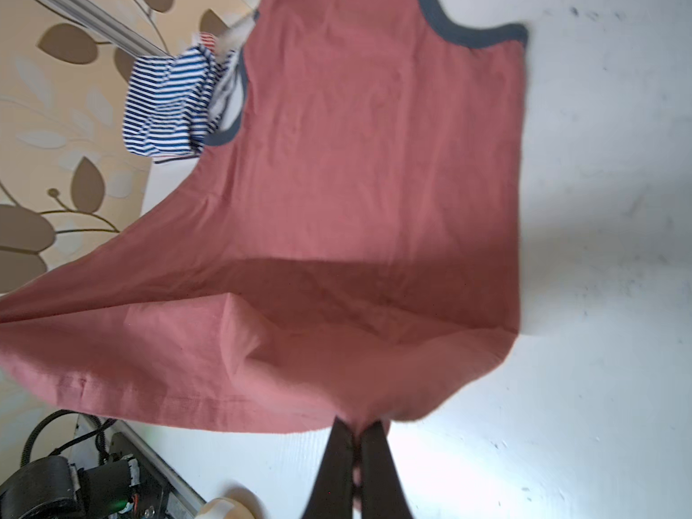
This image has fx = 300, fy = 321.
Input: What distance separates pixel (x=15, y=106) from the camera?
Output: 589 mm
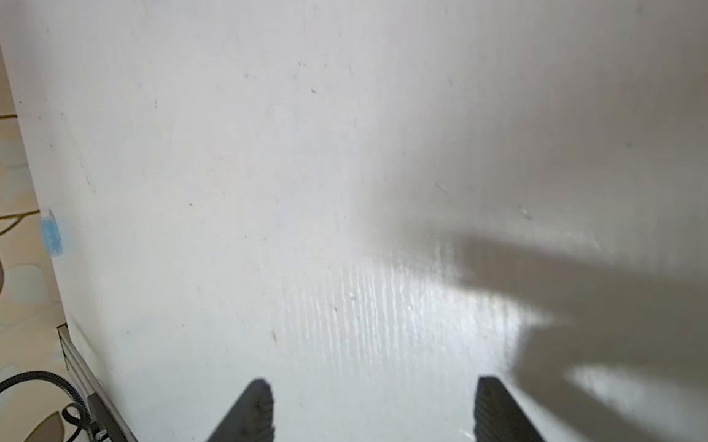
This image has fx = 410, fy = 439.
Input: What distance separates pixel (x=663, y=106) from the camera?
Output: 64 mm
